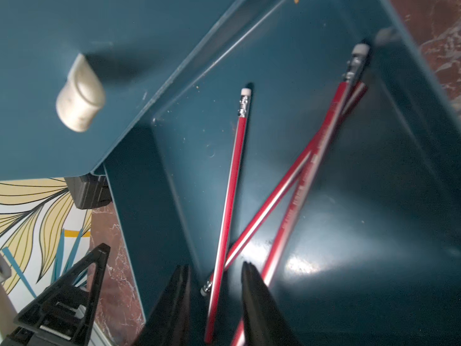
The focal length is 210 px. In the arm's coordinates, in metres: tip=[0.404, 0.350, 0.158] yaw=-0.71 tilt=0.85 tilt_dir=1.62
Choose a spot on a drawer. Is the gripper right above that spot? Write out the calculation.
Drawer: pixel (15, 50)
Where the gripper would land: (270, 244)
Error right in the image ≈ -0.025 m
Error up in the image ≈ 0.076 m
Image right, in the arm's axes = (cos(yaw), sin(yaw)) = (cos(-0.71), sin(-0.71)) = (0.758, -0.652)
Image up, in the arm's axes = (-sin(yaw), cos(yaw)) = (0.652, 0.758)
Move = error right × image right + error up × image up = -0.025 × (0.758, -0.652) + 0.076 × (0.652, 0.758) = (0.031, 0.074) m
Target = tip + move = (0.404, 0.350) + (0.031, 0.074) = (0.435, 0.424) m
Length of the move = √(0.031² + 0.074²) = 0.080 m
Lined up (within 0.02 m)? 0.080 ≥ 0.02, so no
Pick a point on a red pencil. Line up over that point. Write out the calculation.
Red pencil: pixel (232, 178)
Where the gripper would land: (270, 244)
Error right in the image ≈ -0.027 m
Error up in the image ≈ 0.041 m
Image right, in the arm's axes = (cos(yaw), sin(yaw)) = (cos(-0.71), sin(-0.71)) = (0.758, -0.652)
Image up, in the arm's axes = (-sin(yaw), cos(yaw)) = (0.652, 0.758)
Move = error right × image right + error up × image up = -0.027 × (0.758, -0.652) + 0.041 × (0.652, 0.758) = (0.006, 0.049) m
Target = tip + move = (0.404, 0.350) + (0.006, 0.049) = (0.410, 0.399) m
Length of the move = √(0.006² + 0.049²) = 0.049 m
Already lined up (within 0.02 m)? 0.049 ≥ 0.02, so no
